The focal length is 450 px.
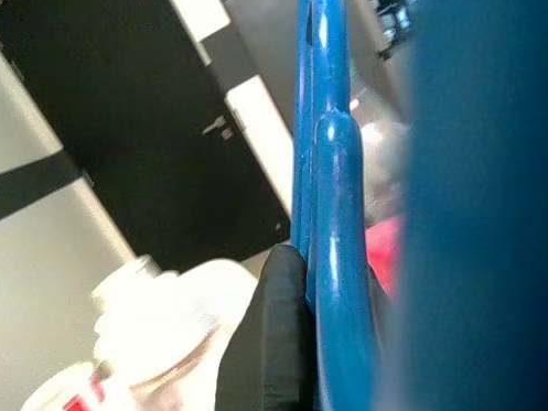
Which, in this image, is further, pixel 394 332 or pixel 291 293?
pixel 291 293

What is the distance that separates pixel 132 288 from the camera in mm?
276

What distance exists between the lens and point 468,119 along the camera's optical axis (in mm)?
51

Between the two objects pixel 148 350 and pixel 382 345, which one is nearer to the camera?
pixel 382 345

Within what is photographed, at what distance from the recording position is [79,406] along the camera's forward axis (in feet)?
1.523

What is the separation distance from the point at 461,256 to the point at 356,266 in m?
0.019

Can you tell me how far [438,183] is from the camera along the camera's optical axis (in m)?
0.056

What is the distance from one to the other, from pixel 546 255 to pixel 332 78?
0.057 m

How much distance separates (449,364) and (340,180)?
0.111 feet

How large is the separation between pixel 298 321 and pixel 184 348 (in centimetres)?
19.3

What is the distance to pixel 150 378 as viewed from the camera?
0.797ft

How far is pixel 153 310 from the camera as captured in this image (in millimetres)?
253

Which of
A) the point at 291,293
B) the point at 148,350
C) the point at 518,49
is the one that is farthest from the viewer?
the point at 148,350

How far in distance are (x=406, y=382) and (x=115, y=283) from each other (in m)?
0.246

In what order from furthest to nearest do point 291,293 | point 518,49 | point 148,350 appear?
point 148,350
point 291,293
point 518,49

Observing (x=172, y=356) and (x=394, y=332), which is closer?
(x=394, y=332)

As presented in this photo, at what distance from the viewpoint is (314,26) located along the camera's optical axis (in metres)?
0.101

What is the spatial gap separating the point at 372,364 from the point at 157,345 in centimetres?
20.5

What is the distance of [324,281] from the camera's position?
0.074 m

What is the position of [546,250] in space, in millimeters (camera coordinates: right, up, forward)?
(31, -5, 50)

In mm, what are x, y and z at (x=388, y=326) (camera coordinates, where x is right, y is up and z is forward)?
(16, -17, 63)

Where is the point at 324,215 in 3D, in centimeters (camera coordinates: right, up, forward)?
(0.8, -0.2, 7.6)

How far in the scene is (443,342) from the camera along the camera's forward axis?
0.055 meters
